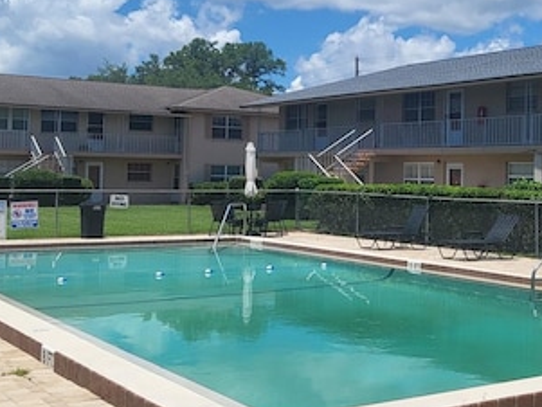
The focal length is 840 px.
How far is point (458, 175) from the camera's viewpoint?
31.5 metres

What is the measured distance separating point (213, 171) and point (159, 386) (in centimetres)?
4029

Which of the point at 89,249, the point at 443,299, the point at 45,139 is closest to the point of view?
the point at 443,299

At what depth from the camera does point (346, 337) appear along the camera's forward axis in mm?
10566

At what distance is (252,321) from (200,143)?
1366 inches

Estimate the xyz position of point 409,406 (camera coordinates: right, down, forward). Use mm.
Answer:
(925, 1338, 5625)

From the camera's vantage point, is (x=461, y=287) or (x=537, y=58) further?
(x=537, y=58)

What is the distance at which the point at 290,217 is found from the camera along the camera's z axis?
25774 millimetres

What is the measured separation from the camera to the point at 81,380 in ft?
23.0

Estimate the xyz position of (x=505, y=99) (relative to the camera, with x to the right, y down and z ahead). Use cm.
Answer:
(839, -370, 2925)

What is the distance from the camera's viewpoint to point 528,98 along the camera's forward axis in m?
28.3

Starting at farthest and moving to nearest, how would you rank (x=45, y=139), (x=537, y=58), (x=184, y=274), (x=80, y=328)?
(x=45, y=139) → (x=537, y=58) → (x=184, y=274) → (x=80, y=328)

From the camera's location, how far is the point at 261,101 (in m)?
43.4

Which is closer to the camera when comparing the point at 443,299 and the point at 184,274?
the point at 443,299

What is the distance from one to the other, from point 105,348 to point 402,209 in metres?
14.6

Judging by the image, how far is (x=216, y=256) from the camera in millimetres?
20461

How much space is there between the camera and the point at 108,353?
7.72 meters

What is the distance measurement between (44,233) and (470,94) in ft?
51.6

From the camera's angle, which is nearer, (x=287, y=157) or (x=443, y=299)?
(x=443, y=299)

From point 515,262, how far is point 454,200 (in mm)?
3316

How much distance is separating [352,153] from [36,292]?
21.5m

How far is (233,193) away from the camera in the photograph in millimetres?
30976

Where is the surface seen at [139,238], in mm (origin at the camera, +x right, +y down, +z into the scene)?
(-3394, 884, 22689)
